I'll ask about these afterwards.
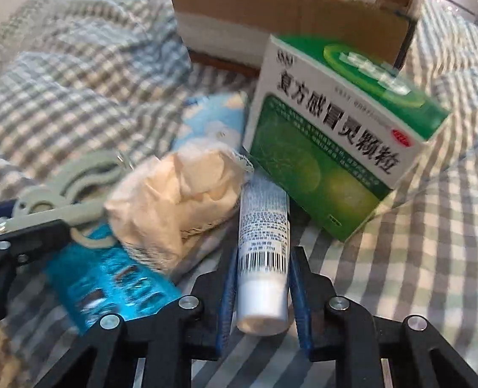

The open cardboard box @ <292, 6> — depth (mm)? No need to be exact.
That's 148 mm.
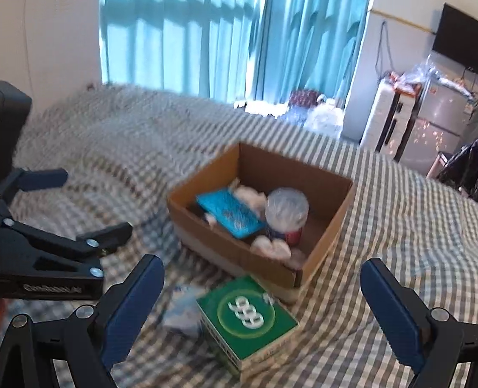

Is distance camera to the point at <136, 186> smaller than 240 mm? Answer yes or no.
no
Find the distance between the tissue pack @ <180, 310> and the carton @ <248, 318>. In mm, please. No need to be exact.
Approximately 113 mm.
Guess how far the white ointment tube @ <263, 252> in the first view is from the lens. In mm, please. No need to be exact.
106 mm or so.
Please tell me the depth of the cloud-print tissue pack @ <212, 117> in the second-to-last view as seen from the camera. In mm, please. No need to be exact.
Looks like 191 mm.
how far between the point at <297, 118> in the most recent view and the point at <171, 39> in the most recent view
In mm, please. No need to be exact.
roughly 1116 mm
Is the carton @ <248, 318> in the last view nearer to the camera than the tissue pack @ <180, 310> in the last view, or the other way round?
The nearer one is the carton.
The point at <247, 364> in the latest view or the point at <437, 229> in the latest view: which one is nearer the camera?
Going with the point at <247, 364> in the latest view.
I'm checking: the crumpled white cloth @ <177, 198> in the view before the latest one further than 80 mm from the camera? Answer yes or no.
yes
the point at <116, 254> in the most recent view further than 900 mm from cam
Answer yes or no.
no
